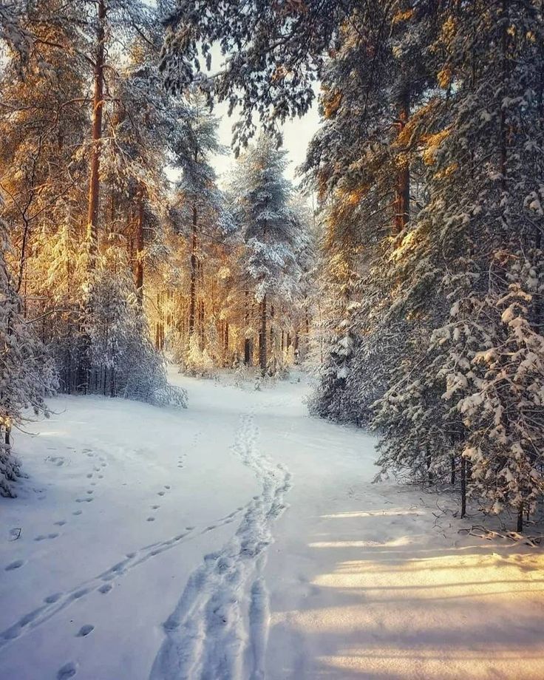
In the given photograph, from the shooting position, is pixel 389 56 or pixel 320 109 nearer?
pixel 389 56

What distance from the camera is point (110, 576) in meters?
3.14

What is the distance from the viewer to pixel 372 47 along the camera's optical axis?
446cm

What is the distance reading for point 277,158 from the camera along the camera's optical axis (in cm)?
2220

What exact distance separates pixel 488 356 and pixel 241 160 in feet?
77.1

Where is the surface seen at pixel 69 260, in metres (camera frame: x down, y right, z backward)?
(-2.22, -5.66, -10.59)

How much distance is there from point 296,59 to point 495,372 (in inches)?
160

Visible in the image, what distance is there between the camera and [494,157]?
399 centimetres

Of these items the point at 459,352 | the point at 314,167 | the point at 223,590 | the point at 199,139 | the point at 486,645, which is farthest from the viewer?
the point at 199,139

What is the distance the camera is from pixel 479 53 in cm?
395

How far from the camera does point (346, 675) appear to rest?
224cm

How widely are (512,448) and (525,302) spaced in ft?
4.65

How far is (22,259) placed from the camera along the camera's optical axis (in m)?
5.40

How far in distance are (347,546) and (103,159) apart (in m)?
11.5

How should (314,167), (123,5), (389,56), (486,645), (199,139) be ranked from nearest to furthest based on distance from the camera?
1. (486,645)
2. (389,56)
3. (314,167)
4. (123,5)
5. (199,139)

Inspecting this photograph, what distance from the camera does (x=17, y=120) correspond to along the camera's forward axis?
422 inches

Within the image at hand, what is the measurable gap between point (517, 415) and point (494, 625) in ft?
5.73

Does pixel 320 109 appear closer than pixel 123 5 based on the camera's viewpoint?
Yes

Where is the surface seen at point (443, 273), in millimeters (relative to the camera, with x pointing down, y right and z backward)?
(-754, 1936, -4277)

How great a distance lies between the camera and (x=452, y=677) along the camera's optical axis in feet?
7.35

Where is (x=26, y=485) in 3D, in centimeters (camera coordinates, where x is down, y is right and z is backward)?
(176, -299, -461)

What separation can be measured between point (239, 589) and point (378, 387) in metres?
6.71

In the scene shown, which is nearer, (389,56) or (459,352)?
(459,352)
